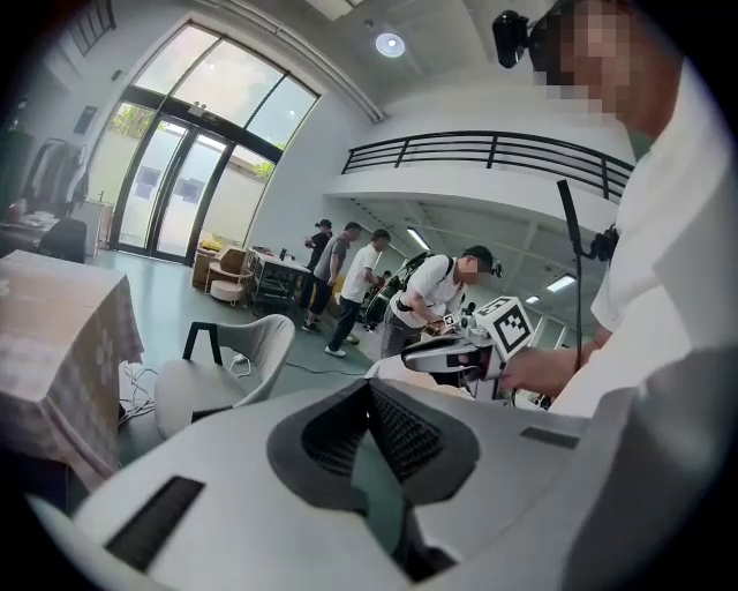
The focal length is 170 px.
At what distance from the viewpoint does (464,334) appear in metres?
0.245

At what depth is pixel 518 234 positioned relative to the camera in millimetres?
2237

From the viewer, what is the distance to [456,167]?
6.086ft

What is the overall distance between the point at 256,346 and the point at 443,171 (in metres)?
2.760

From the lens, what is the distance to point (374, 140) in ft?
10.406

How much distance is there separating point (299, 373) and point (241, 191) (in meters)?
3.508

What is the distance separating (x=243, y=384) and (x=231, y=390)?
659mm

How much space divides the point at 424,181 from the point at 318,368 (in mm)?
2729

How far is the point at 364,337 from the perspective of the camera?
344.8 cm

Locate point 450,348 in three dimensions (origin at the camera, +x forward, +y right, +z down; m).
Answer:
(0.227, 0.116, 0.074)

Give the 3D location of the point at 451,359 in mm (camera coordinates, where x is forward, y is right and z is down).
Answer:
(214, 112, 86)

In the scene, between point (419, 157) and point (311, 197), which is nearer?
point (419, 157)

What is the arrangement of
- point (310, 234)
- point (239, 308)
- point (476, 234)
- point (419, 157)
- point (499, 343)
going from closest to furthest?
point (499, 343) < point (239, 308) < point (419, 157) < point (476, 234) < point (310, 234)

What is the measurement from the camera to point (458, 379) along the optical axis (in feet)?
0.759

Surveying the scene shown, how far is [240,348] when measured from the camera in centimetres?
69.6

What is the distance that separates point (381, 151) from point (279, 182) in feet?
6.978

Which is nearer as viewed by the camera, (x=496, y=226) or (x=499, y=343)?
(x=499, y=343)

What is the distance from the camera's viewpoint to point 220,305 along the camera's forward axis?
1.910 meters

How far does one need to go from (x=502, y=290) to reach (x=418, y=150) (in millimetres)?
4312

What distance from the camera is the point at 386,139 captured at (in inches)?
115.46

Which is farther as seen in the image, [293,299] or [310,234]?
[310,234]

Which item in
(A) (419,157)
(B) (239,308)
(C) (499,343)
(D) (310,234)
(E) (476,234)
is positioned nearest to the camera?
(C) (499,343)

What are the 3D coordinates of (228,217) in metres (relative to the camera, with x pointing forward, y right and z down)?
(2.678, -2.694, -1.509)
